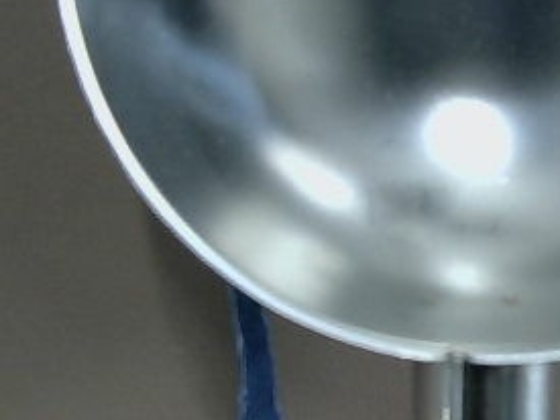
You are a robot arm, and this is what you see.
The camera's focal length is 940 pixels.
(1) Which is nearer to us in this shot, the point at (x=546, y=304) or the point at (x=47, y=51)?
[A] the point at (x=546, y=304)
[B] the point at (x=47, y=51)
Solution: A
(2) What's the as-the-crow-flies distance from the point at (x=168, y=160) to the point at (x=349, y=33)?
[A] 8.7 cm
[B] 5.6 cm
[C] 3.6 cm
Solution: C
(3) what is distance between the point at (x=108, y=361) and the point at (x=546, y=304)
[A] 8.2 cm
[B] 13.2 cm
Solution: A
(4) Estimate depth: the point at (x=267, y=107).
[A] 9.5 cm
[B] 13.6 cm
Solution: B
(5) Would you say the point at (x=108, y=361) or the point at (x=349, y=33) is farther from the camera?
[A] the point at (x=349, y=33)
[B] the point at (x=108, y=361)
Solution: B
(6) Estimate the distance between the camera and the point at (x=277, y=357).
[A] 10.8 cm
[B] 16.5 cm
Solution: B
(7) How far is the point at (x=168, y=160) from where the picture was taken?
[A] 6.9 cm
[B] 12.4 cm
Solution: B
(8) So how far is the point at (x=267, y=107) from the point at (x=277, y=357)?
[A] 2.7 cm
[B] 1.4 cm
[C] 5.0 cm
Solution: C
